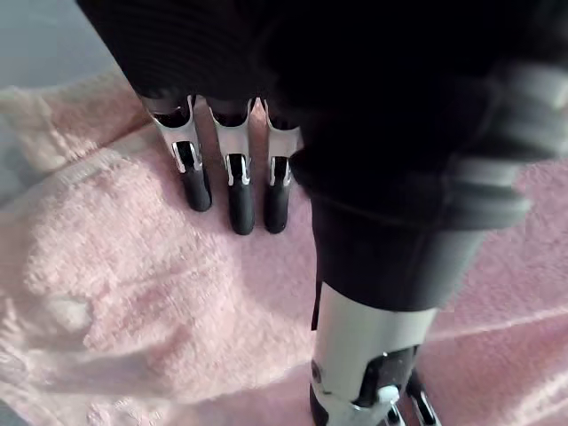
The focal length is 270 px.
> Checking: how far is the cloth at (x=133, y=293) from the point at (x=508, y=198)? In centimetres, please.
15.1 cm
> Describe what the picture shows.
Black and silver robotic fingers and a dark robot hand are held over a rumpled pink, fluffy cloth.
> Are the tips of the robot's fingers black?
Yes, they are black.
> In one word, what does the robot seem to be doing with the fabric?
Handling
> Can you see whether the point at (x=371, y=311) or the cloth at (x=133, y=293) is farther from the camera?
The cloth at (x=133, y=293)
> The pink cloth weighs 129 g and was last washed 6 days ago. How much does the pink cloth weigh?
The pink cloth weighs 129 g.
> Estimate how far from the lens the point at (x=138, y=70) is. In centimetres, please.
7.5 cm
